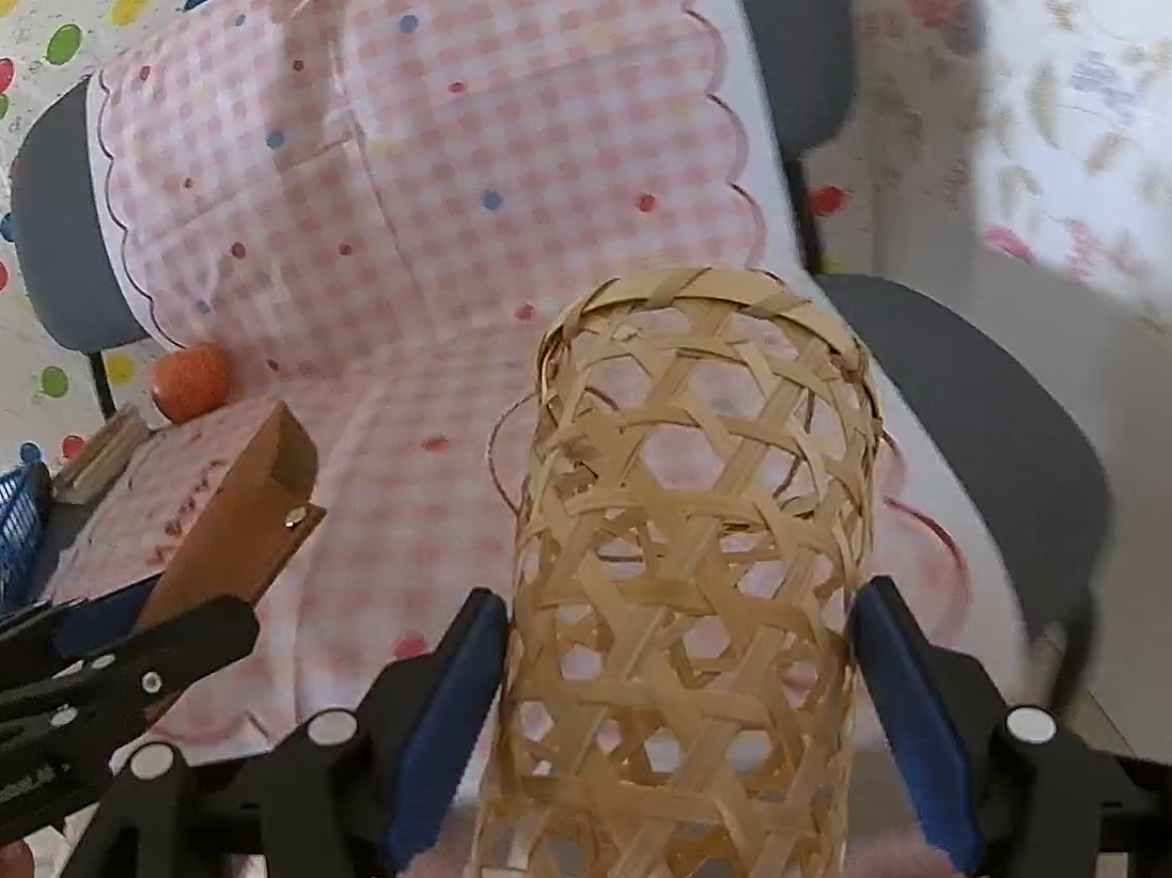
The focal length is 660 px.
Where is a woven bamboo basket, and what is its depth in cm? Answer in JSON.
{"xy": [669, 773], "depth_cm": 8.9}
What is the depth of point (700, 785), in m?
0.09
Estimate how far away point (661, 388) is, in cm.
11.9
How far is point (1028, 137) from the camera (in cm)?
49.5
